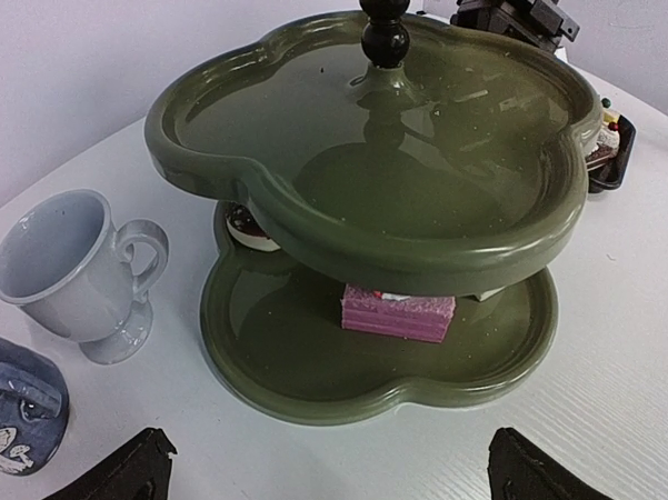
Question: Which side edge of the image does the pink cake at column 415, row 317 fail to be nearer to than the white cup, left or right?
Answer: Left

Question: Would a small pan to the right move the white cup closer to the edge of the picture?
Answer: Yes

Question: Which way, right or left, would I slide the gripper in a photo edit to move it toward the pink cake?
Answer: Right

